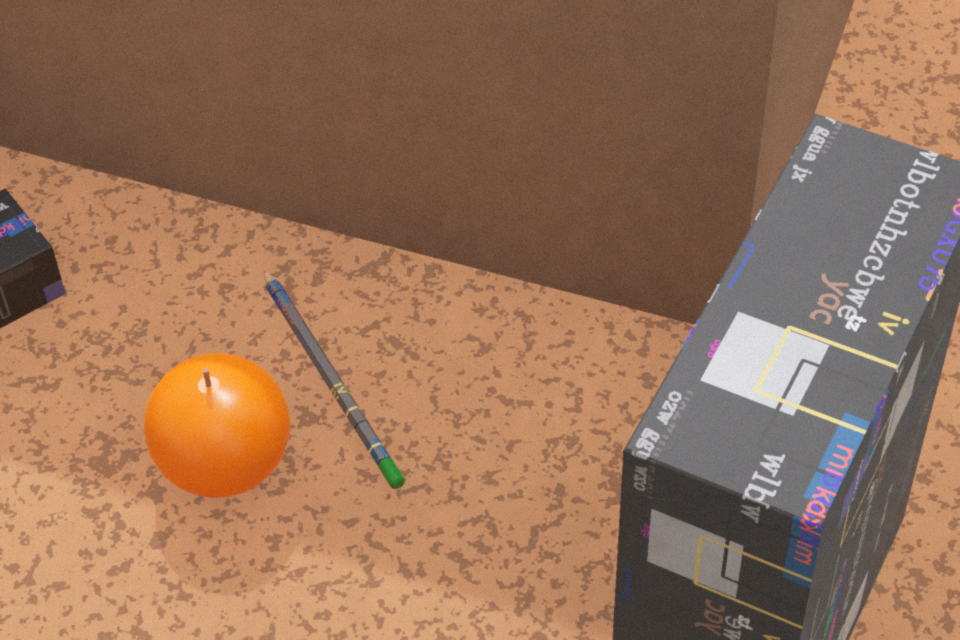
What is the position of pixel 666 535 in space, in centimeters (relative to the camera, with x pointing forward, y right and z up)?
(63.1, 6.0, -6.9)

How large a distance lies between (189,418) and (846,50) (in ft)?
1.36

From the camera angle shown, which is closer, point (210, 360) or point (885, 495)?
point (885, 495)

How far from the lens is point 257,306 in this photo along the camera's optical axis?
92.9cm

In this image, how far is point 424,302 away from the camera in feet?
3.04

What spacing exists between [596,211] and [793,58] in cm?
10.9

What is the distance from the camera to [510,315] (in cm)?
92.2

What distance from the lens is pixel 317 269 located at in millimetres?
943

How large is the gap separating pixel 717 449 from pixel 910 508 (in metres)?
0.27

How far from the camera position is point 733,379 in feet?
2.04

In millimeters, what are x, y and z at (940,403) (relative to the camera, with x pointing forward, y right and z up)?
(884, 206, -37)

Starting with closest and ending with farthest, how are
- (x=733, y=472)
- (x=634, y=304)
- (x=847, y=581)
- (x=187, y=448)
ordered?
1. (x=733, y=472)
2. (x=847, y=581)
3. (x=187, y=448)
4. (x=634, y=304)

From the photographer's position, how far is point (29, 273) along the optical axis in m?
0.91

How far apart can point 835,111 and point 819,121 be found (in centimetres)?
31.5

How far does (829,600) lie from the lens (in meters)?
0.68

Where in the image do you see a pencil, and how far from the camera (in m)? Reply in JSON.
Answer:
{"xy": [335, 383], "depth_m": 0.891}

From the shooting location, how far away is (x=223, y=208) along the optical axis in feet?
3.18

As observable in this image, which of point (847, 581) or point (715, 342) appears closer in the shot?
point (715, 342)
